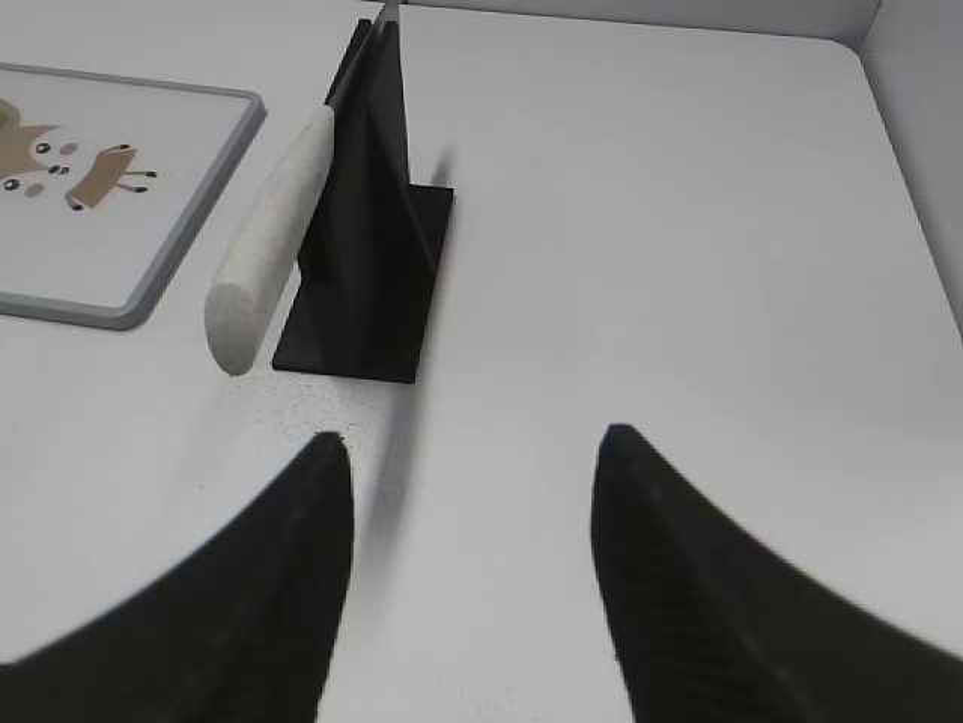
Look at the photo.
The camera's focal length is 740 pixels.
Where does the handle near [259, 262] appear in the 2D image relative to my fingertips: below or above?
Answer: above
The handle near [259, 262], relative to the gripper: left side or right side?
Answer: left
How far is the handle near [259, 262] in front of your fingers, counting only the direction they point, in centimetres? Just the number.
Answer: 14.2
